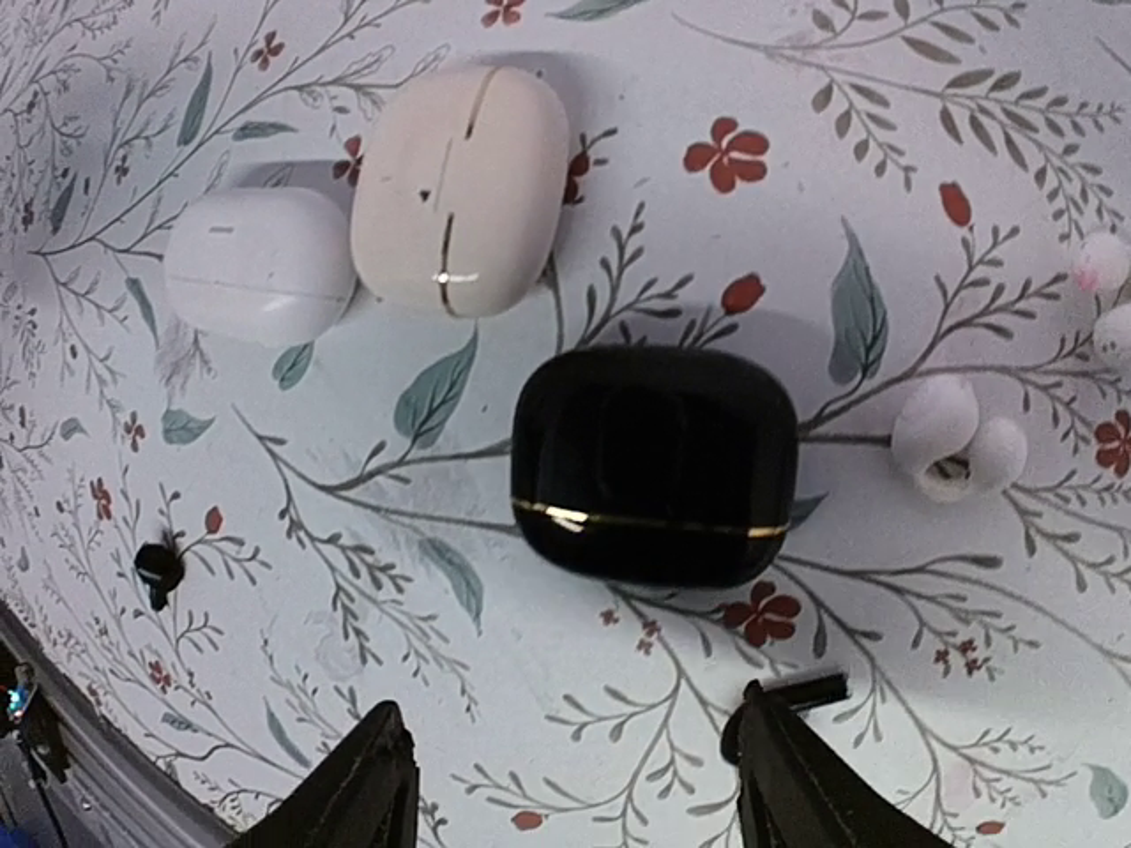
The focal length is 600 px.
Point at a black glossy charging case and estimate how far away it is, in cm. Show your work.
Position in the image: (654, 454)
Edge pixels: (513, 455), (793, 475)
Size in pixels = sqrt((793 - 513)^2 + (475 - 455)^2) = 281 px
Physical size: about 5.0 cm
Distance from the camera = focal length * physical size / size in pixels = 600 * 5.0 / 281 = 10.7 cm
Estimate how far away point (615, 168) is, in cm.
11.9
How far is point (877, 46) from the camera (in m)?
0.098
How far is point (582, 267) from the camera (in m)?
0.124
